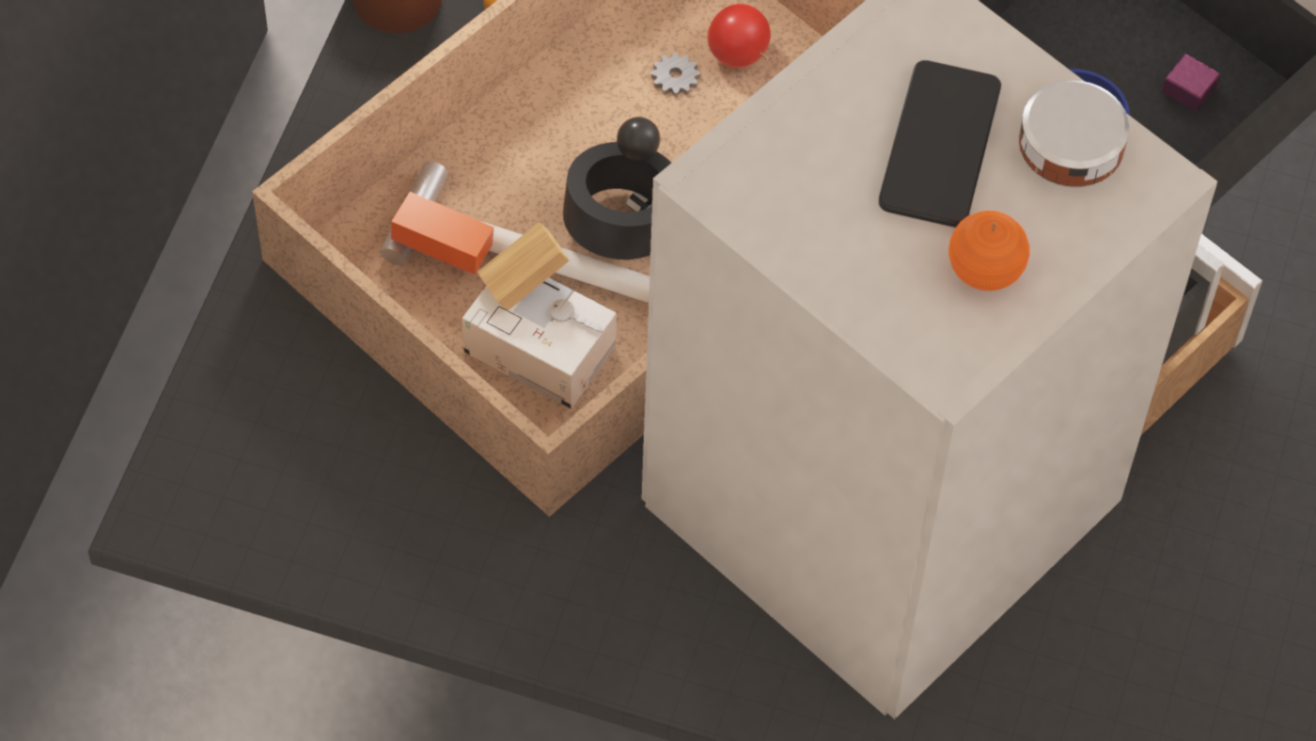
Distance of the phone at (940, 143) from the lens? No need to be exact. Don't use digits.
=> Nine feet
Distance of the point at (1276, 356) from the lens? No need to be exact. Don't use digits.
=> Ten feet
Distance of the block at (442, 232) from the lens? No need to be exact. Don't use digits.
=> Ten feet
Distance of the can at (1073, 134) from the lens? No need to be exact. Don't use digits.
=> Eight feet
